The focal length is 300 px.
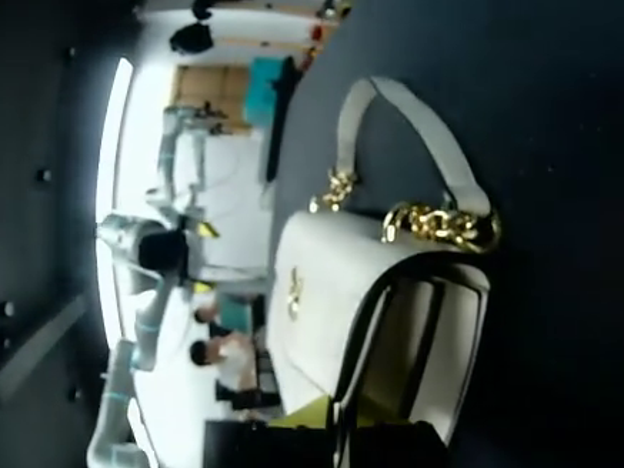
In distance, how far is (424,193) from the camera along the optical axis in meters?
0.154

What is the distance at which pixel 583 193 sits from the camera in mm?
64

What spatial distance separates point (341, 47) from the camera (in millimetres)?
357

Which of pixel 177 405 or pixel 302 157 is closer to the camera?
pixel 302 157

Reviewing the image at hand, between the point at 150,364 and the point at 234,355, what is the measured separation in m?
1.790

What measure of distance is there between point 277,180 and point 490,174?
2.682 ft

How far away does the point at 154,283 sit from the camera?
0.683 meters

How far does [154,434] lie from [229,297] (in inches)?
117.46

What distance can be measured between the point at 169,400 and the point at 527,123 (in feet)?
14.372

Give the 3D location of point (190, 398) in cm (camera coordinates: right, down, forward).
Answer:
(-166.6, 208.9, 334.2)

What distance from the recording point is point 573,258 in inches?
2.61

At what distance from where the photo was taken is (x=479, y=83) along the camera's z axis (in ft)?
0.370

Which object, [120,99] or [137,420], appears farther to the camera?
[137,420]

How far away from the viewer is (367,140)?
24.2 centimetres

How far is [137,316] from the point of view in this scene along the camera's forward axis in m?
0.767

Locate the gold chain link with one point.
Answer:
(441, 226)

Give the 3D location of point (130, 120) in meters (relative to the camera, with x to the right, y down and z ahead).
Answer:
(-2.107, -1.389, 2.902)

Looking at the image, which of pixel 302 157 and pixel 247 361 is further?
pixel 247 361
